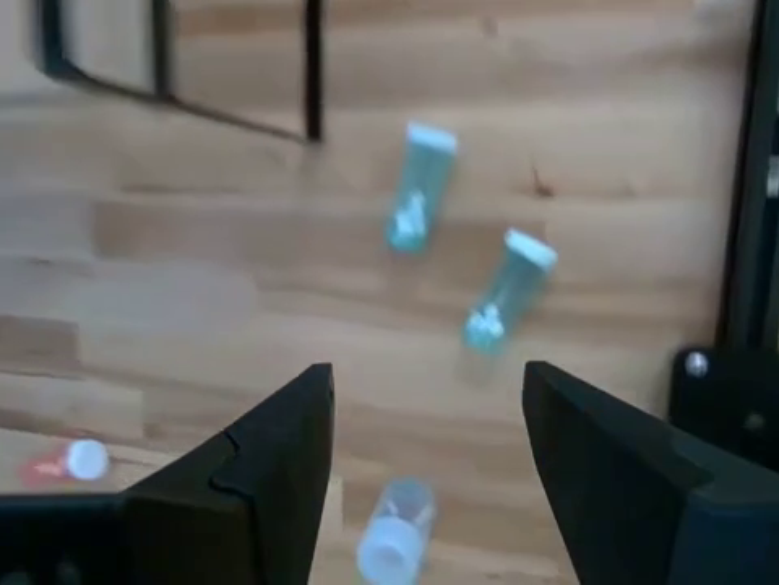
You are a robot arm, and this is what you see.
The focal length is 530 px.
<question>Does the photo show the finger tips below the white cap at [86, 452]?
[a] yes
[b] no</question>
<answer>b</answer>
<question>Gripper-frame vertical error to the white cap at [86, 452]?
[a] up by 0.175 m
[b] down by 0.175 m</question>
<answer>b</answer>
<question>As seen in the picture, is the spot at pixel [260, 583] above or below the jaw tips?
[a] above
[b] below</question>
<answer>b</answer>
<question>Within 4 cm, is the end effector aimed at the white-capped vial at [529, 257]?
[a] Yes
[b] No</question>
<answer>b</answer>
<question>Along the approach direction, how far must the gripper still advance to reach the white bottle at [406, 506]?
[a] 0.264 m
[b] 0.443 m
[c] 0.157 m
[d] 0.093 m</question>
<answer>c</answer>
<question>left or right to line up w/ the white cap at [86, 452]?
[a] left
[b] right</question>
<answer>a</answer>
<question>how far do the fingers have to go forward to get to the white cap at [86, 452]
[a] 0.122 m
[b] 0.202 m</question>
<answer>b</answer>
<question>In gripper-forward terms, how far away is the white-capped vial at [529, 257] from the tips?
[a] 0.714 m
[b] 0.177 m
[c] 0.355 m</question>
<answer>b</answer>
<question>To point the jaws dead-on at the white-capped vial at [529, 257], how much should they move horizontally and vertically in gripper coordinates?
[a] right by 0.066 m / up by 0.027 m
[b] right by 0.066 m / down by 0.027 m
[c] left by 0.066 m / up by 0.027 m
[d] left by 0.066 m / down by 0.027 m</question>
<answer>b</answer>
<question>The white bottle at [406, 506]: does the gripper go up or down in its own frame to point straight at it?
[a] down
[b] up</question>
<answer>a</answer>
